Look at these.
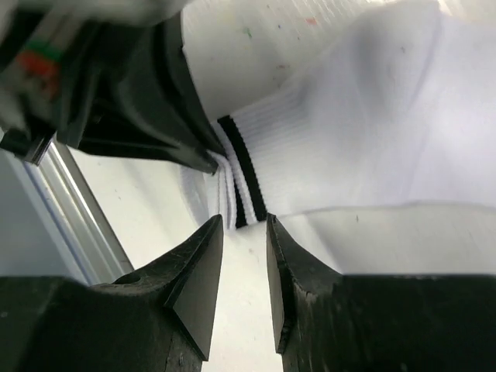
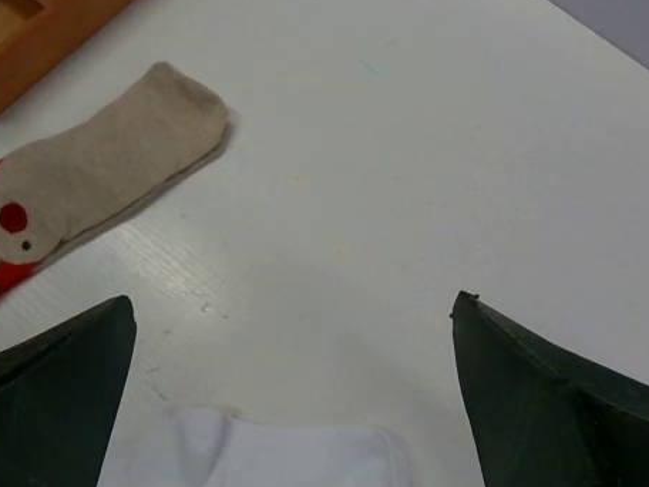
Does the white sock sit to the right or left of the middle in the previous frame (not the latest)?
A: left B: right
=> B
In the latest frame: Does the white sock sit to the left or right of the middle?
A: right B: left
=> B
